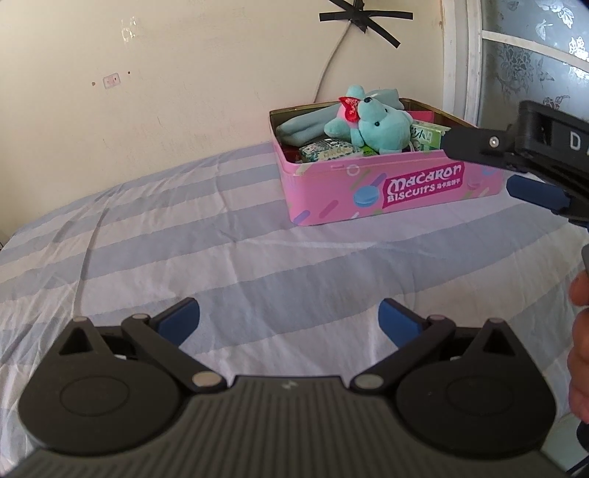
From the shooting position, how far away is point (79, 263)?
0.294 metres

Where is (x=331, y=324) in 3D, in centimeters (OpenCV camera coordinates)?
(3.2, 6.4, 19.9)

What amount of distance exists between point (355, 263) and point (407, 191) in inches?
4.23

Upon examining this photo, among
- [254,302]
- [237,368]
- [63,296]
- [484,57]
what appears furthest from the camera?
[484,57]

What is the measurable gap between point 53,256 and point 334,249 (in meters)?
0.420

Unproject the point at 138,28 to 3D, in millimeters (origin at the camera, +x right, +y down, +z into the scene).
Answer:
(-270, -381, 326)

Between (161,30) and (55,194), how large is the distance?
42.5 cm

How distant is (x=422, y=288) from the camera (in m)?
0.209

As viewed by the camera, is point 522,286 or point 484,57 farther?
point 484,57

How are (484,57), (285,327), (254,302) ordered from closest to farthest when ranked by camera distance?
(285,327) → (254,302) → (484,57)

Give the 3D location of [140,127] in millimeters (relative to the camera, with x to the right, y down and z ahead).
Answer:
(-288, -218, 449)

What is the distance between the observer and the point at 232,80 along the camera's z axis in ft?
1.471

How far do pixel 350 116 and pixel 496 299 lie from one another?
272 mm

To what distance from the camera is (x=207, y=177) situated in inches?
16.97

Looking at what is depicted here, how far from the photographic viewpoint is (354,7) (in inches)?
15.37

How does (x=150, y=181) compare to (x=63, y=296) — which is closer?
(x=63, y=296)

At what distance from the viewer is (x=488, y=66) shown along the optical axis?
418mm

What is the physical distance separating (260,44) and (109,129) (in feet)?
1.101

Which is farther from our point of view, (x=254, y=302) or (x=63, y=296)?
(x=63, y=296)

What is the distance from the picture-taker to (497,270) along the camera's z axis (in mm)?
207

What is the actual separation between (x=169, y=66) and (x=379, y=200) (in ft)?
1.420

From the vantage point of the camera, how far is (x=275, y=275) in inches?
9.61

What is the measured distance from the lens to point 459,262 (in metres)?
0.222
